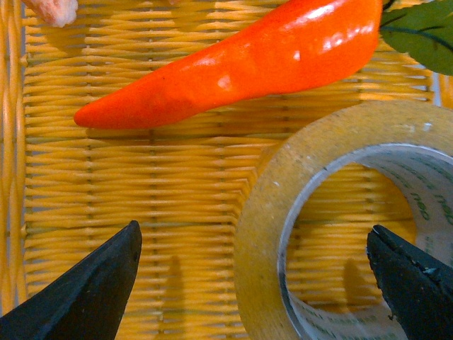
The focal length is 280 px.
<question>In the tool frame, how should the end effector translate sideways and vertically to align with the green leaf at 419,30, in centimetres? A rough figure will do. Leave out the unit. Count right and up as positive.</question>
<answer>[+7, +6]</answer>
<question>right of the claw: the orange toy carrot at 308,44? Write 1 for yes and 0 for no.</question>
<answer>1</answer>
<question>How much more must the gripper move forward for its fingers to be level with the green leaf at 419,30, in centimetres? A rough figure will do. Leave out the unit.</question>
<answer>5</answer>
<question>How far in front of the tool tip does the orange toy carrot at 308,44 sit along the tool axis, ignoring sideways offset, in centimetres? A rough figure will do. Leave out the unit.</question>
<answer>4</answer>
